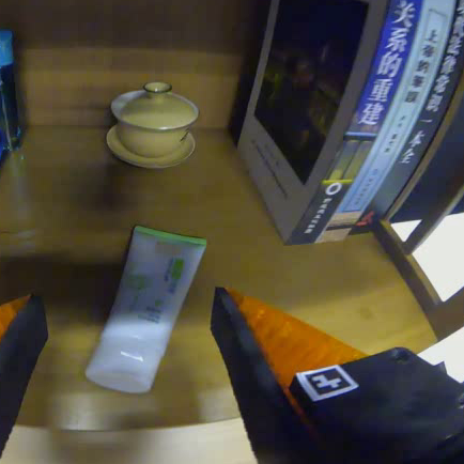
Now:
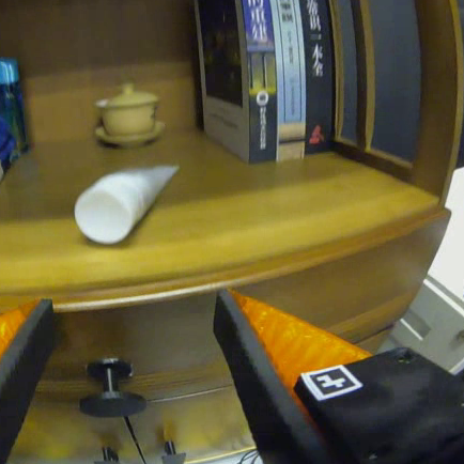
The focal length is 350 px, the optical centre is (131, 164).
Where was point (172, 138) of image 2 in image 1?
[197, 157]
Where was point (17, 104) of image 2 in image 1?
[9, 87]
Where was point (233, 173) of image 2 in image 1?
[264, 251]
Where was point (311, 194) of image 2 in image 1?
[338, 317]
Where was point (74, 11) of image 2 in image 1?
out of view
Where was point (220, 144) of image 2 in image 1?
[257, 193]
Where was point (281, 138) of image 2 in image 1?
[331, 224]
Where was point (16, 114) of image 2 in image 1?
[7, 99]
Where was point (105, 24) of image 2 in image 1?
out of view
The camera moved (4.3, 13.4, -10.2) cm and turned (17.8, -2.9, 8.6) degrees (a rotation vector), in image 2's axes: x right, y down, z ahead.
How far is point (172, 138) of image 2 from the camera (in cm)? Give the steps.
Same point in image 1: (197, 157)
Lens distortion: too large to triangulate
Depth ≈ 45.6 cm
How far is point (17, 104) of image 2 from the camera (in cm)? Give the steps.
Same point in image 1: (9, 87)
Lens distortion: too large to triangulate
Depth ≈ 44.1 cm
